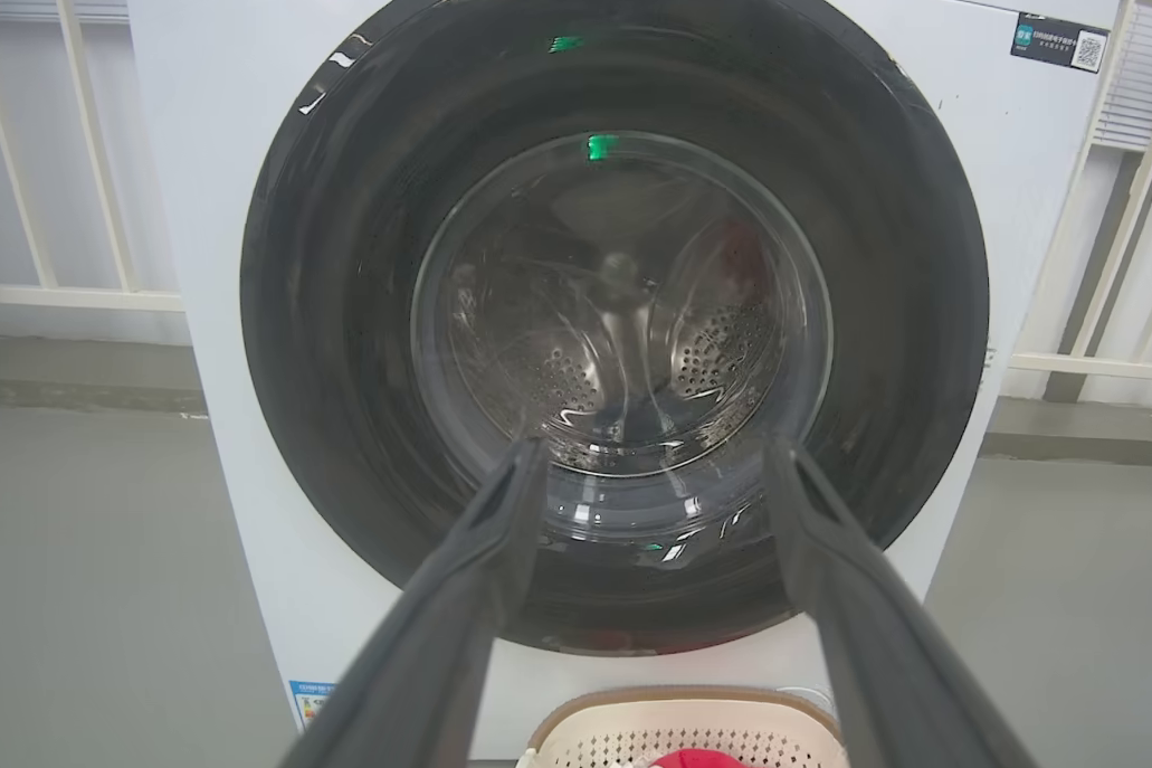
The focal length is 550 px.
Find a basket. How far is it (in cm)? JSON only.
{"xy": [632, 723], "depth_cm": 48.2}
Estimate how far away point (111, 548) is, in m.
0.757
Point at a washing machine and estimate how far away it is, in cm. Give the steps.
Location: (627, 215)
Opposite edges: (199, 366), (1005, 366)
Size in pixels = 1005 - 199 = 806 px
True size: about 57.4 cm
Distance = focal length * true size / size in pixels = 550 * 57.4 / 806 = 39.2 cm
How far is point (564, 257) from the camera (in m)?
0.384
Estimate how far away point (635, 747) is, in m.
0.485
